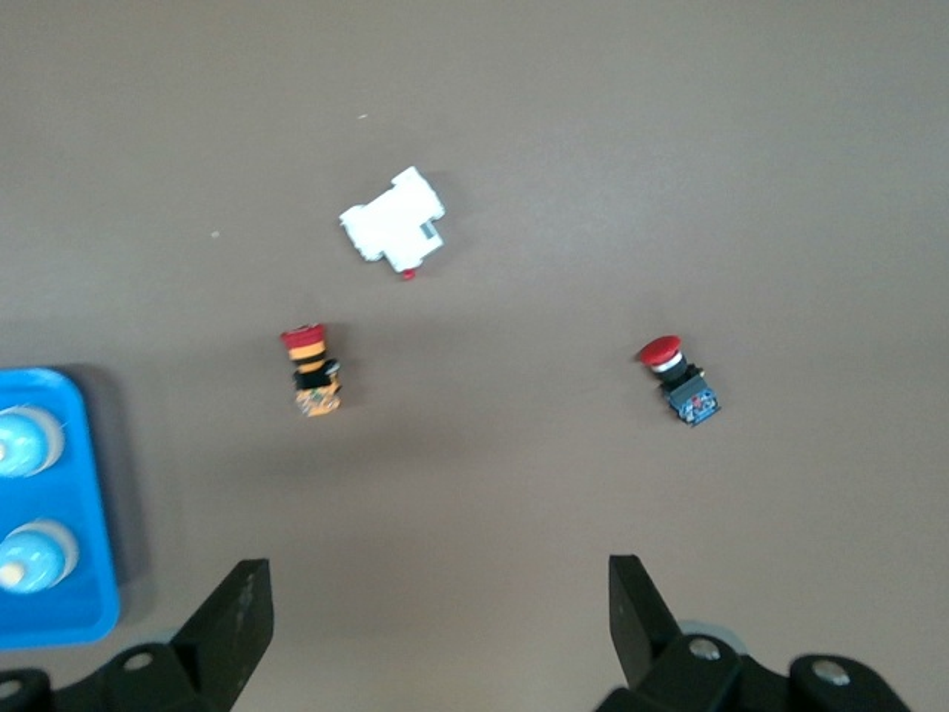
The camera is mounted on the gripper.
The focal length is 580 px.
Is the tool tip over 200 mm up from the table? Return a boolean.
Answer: true
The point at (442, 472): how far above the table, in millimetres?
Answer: 0
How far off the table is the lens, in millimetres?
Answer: 519
